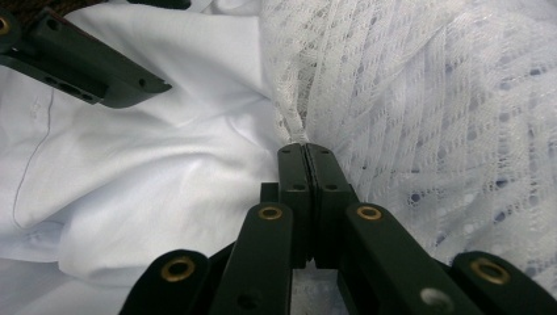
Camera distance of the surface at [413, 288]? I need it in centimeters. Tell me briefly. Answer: It's 5.1 cm away.
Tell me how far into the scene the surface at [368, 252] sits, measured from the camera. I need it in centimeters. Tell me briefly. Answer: It's roughly 6.3 cm from the lens.
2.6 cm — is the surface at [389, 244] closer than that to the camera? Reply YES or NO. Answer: NO
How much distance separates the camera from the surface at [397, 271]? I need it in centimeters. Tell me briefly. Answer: Close to 5.6 cm.
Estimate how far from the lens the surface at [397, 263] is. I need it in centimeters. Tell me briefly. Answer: Its depth is about 5.8 cm.
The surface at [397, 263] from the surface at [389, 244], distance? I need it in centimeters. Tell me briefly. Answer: Looks like 0.6 cm.
